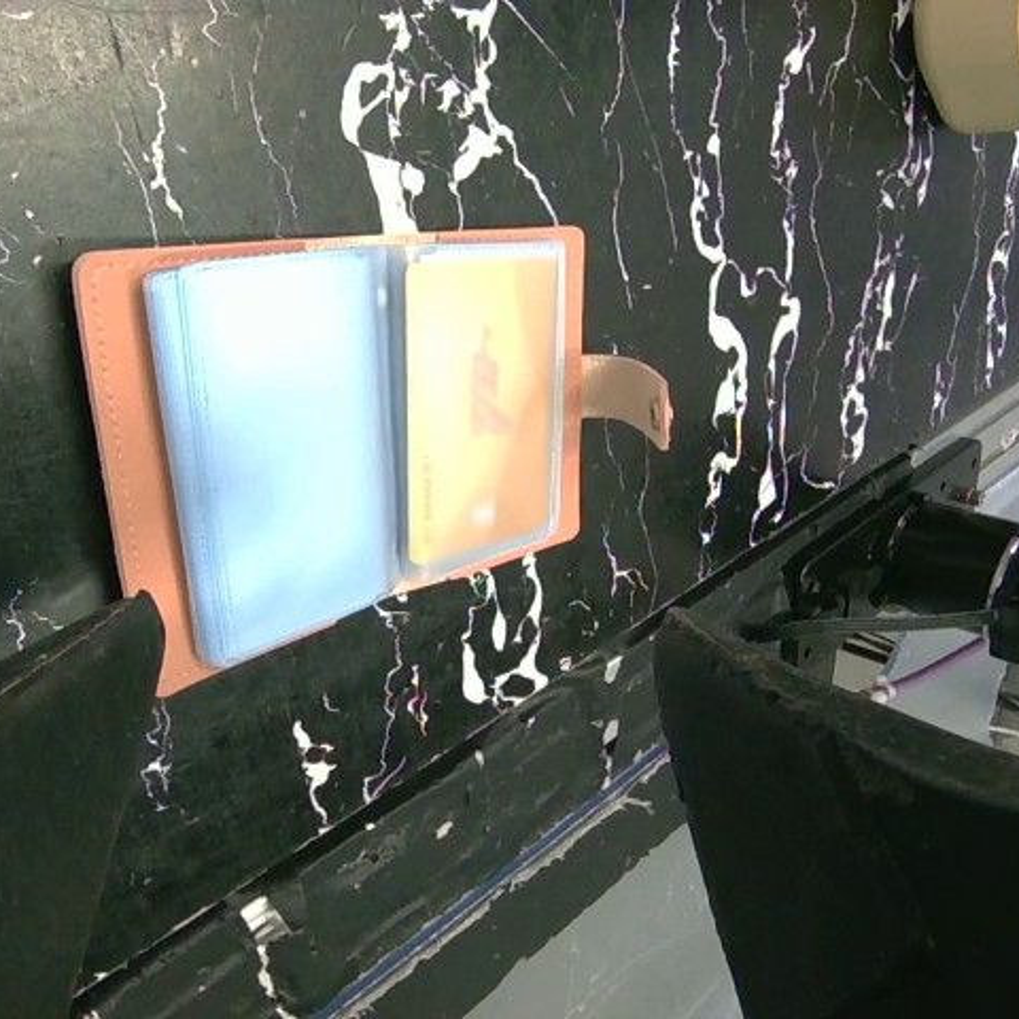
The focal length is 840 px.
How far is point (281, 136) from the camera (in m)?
0.20
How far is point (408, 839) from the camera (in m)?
0.29
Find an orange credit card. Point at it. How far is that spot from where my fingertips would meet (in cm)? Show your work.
Where the fingertips would meet: at (403, 621), depth ≈ 14.9 cm
Orange credit card: at (482, 330), depth ≈ 23.7 cm
Ahead = object depth - fingertip depth = 23.7 - 14.9 = 8.8 cm
Right of the fingertips ≈ 2.1 cm
Down from the fingertips ≈ -7.2 cm
Distance = √(ahead² + right² + down²) = √(8.8² + 2.1² + (-7.2)²) = 11.6 cm
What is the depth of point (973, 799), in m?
0.07
